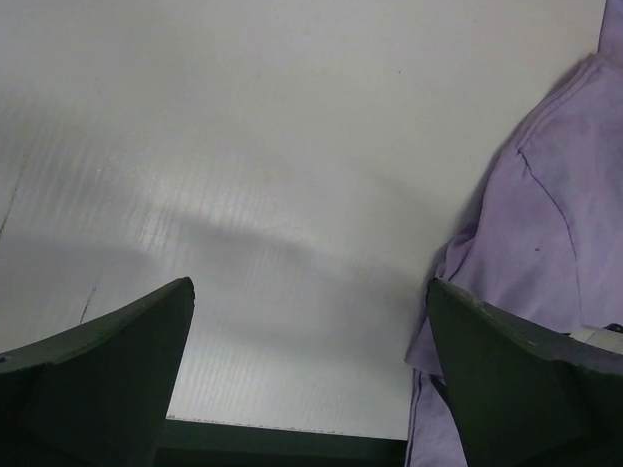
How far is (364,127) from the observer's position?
0.798 feet

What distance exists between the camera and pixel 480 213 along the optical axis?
293 mm

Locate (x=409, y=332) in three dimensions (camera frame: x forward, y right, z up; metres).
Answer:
(0.270, 0.068, -0.070)

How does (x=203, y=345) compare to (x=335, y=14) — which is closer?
(x=203, y=345)

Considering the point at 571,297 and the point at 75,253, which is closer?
the point at 75,253

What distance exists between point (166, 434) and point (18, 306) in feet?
0.317

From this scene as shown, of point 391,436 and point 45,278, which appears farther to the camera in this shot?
point 391,436

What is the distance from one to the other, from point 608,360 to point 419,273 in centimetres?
20.3

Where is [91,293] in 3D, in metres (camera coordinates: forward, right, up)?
(0.181, -0.104, -0.029)

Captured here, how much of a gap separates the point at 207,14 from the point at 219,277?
0.444 ft

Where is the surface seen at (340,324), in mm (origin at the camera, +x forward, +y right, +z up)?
(244, 18, -58)

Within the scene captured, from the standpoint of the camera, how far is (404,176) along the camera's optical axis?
0.851 ft

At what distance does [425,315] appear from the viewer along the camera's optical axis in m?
0.276

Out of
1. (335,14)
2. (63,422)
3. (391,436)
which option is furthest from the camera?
(391,436)

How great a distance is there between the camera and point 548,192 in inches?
12.78

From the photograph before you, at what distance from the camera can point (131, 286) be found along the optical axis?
0.620 feet

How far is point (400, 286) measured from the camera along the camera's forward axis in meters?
0.264

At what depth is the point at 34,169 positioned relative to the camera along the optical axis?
169 millimetres

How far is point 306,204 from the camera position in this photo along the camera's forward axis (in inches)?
9.00

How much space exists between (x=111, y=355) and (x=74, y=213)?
4.54 inches

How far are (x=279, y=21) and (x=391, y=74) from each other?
79 mm

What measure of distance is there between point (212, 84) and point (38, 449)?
0.579ft

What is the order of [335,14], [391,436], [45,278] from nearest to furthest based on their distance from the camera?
1. [45,278]
2. [335,14]
3. [391,436]
